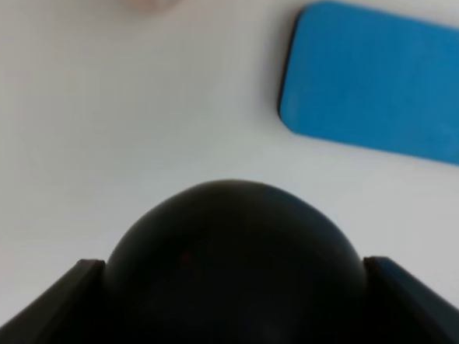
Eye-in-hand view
Please report the distance between the lens and the dark mangosteen located at (233,251).
[A] 2 cm
[B] 4 cm
[C] 8 cm
[D] 17 cm
=> [C]
camera image wise should i go up or down to be aiming at the dark mangosteen located at (233,251)
[A] up
[B] down
=> [A]
